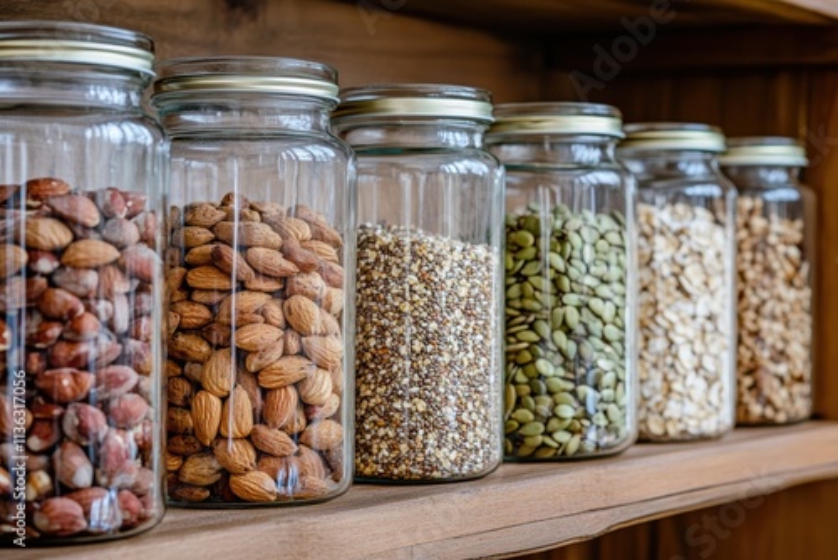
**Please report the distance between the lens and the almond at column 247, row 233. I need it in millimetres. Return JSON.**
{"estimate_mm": 852}

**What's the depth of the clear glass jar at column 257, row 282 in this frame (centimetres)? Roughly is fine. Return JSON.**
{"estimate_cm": 85}

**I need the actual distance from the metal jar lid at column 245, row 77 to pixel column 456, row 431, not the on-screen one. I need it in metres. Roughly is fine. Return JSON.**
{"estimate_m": 0.18}

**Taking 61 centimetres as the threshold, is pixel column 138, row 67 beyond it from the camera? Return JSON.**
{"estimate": true}

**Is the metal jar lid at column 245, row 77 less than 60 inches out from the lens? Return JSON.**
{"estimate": true}

